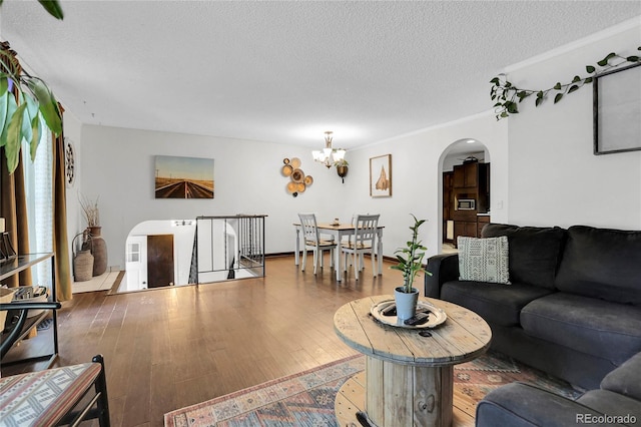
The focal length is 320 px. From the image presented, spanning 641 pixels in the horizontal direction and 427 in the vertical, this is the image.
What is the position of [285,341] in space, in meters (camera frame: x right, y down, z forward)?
(-0.28, 1.02, 2.54)

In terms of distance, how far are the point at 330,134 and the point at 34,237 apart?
13.3 ft

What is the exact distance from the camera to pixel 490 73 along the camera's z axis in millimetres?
3084

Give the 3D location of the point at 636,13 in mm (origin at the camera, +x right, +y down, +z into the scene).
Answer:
(2131, -1348, 2148)

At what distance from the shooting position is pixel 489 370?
6.82ft

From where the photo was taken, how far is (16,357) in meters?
2.28

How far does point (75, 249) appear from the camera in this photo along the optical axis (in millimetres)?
4574

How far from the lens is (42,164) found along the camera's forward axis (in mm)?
3168

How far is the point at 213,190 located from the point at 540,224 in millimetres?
5004

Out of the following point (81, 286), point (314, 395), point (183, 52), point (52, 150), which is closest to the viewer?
point (314, 395)

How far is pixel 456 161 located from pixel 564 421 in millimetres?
8426

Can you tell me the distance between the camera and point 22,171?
99.4 inches

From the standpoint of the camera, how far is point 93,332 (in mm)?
2688

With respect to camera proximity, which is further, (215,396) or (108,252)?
(108,252)

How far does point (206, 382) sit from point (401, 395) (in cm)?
122

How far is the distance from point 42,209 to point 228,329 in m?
2.26

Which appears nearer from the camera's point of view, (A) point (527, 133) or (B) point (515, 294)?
(B) point (515, 294)

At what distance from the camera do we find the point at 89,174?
500cm

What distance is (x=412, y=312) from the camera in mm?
1586

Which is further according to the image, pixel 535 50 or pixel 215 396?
pixel 535 50

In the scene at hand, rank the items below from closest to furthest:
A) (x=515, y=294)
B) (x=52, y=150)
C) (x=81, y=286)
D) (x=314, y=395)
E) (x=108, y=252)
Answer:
1. (x=314, y=395)
2. (x=515, y=294)
3. (x=52, y=150)
4. (x=81, y=286)
5. (x=108, y=252)

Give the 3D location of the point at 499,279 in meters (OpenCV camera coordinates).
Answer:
(1.39, 0.51, 2.47)

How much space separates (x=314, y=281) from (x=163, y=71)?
3051mm
